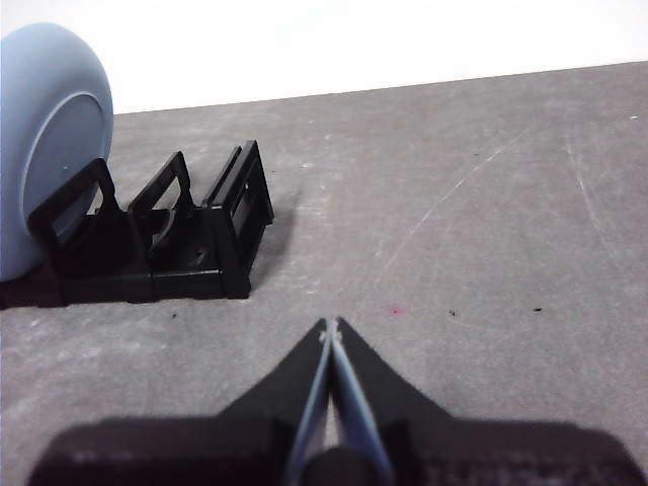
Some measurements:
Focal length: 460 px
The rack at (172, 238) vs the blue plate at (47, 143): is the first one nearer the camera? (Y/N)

N

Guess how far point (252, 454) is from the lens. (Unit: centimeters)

5.2

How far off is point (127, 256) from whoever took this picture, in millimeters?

371

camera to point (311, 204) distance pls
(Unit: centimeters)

44.7

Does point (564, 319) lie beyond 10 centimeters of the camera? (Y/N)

Y

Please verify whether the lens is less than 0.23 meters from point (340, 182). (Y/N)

N

